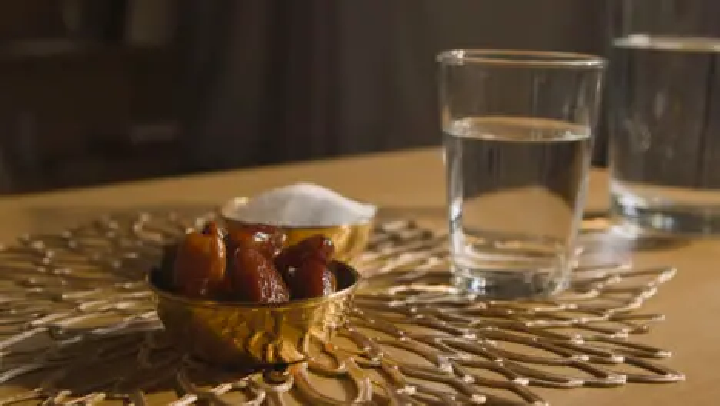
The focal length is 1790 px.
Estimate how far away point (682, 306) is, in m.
0.940
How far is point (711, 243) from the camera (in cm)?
110.5
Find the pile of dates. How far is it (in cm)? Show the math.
Pixel: (250, 265)
Opposite edges: (163, 263), (330, 268)
Apparent span = √((330 - 163)² + (268 - 263)²) = 167 px
True span ≈ 7.5 cm
Depth = focal length × true span / apparent span = 1790 × 7.5 / 167 = 80.4 cm
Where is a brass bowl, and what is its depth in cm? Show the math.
Pixel: (253, 323)
Opposite edges: (165, 328), (346, 317)
Apparent span = √((346 - 165)² + (328 - 317)²) = 181 px
True span ≈ 8.1 cm
Depth = focal length × true span / apparent span = 1790 × 8.1 / 181 = 80.1 cm
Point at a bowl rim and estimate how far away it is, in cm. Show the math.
Pixel: (253, 303)
Opposite edges: (156, 294), (354, 291)
Apparent span = √((354 - 156)² + (294 - 291)²) = 198 px
True span ≈ 9.0 cm
Depth = focal length × true span / apparent span = 1790 × 9.0 / 198 = 81.4 cm
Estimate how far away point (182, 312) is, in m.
0.797
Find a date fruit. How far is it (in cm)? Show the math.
Pixel: (200, 263)
Opposite edges: (193, 296), (211, 223)
Apparent span = √((211 - 193)² + (296 - 223)²) = 75 px
True span ≈ 3.3 cm
Depth = focal length × true span / apparent span = 1790 × 3.3 / 75 = 78.8 cm
